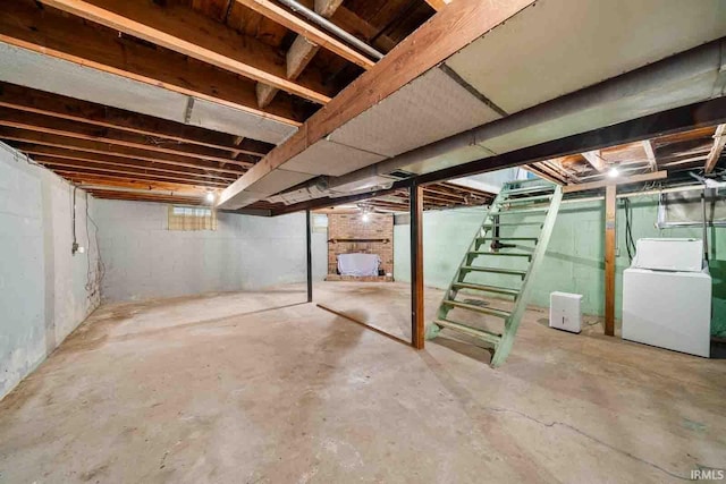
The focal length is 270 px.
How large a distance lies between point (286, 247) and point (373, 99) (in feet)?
20.5

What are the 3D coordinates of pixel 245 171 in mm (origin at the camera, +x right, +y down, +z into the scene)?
(-1463, -876, 3312)

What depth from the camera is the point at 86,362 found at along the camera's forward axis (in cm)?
256

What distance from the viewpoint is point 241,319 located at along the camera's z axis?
3.98 meters

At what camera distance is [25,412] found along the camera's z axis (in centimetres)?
182

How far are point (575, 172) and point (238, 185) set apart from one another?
4312mm

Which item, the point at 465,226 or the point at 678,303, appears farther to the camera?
the point at 465,226

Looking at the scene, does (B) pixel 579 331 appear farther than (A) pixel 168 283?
No

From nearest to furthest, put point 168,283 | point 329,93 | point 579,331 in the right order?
point 329,93 < point 579,331 < point 168,283

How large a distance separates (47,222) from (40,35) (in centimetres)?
278

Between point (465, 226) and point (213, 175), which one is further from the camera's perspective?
point (465, 226)

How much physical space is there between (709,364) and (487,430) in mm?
2533

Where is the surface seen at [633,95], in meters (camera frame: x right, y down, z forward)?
(1.10, -0.59, 1.08)

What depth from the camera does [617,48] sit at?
2.99 feet

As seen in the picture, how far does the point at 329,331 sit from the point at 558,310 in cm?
295

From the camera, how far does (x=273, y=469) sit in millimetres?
1357

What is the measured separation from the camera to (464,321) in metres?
3.75

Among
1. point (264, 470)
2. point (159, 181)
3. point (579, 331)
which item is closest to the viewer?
point (264, 470)

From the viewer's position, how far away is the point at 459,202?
5895mm

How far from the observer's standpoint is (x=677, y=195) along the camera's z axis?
326 centimetres

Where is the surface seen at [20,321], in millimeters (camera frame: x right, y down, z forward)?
(-2930, 680, 2277)

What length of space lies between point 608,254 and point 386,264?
5060 mm

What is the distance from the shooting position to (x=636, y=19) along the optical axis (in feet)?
2.57
